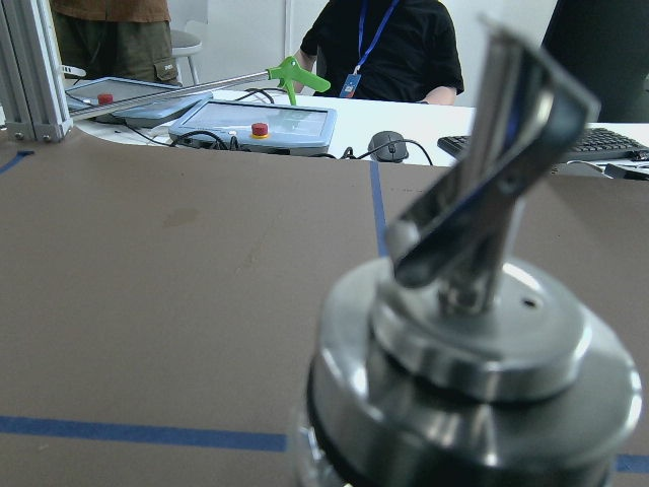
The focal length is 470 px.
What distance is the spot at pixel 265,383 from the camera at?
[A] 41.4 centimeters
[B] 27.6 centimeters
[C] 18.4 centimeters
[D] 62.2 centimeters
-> B
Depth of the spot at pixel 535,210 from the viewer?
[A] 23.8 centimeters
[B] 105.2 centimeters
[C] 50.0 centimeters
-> C
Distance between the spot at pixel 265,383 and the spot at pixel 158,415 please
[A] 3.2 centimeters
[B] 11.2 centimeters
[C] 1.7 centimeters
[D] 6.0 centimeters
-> D
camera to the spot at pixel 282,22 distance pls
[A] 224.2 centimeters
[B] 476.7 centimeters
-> A
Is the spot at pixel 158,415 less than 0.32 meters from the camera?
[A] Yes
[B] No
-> A
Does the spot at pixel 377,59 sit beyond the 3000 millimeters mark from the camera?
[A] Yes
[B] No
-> B
